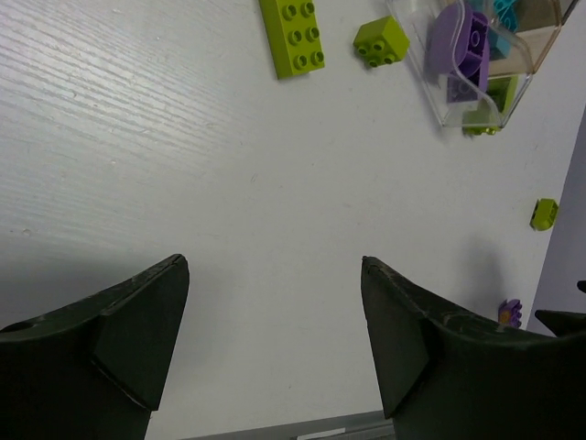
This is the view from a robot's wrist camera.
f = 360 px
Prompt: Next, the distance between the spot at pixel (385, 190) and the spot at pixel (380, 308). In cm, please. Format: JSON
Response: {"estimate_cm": 25.9}

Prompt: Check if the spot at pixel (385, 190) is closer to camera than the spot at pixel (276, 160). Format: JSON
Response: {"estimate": false}

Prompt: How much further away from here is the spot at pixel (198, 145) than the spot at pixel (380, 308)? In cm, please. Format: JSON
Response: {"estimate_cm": 12.2}

